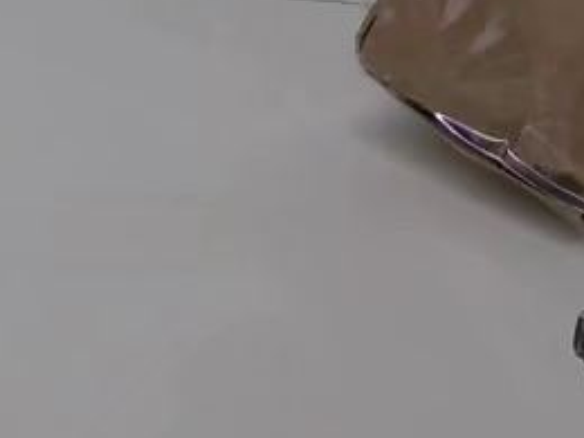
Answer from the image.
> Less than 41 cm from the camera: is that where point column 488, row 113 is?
yes
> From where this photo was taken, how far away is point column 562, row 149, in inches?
7.4
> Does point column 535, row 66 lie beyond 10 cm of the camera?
yes
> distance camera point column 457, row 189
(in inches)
8.3
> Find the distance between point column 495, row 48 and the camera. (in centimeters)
19.3
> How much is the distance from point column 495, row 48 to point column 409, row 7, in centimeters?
2.1
